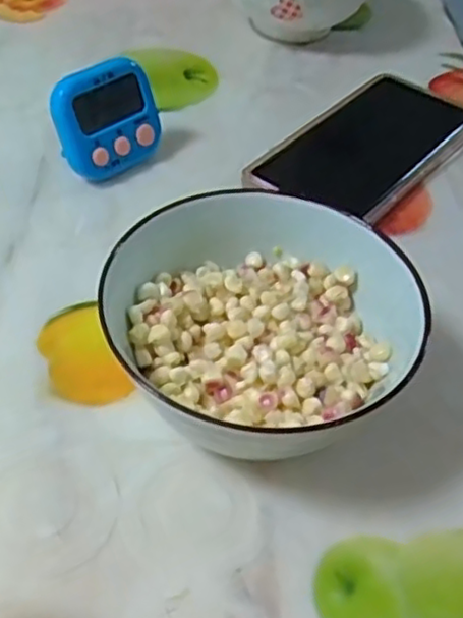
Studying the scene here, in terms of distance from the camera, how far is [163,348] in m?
0.280

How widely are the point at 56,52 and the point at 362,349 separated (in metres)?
0.357

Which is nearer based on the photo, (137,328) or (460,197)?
(137,328)

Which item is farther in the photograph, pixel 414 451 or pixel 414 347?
pixel 414 451

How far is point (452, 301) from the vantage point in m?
0.361

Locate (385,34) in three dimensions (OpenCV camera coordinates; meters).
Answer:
(0.119, -0.213, 0.551)

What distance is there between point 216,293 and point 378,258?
0.232ft

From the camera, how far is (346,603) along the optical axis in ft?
0.833

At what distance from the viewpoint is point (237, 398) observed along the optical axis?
0.272 metres

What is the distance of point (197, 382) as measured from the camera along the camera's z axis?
274 millimetres

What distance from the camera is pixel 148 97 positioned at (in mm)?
410

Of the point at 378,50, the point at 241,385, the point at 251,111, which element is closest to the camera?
the point at 241,385

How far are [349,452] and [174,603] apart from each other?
0.313ft

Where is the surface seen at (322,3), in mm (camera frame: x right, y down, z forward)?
(63, -213, 496)

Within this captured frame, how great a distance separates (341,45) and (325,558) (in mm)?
406

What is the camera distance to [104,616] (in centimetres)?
24.5

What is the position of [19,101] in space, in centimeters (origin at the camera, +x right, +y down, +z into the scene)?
(-14.2, -13.9, 46.8)

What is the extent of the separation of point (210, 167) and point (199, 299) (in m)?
0.157

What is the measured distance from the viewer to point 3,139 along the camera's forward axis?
1.425ft

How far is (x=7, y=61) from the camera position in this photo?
0.502m

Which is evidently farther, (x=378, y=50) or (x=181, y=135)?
(x=378, y=50)

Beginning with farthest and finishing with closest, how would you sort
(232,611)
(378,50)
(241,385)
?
(378,50), (241,385), (232,611)

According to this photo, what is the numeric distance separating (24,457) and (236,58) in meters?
0.347
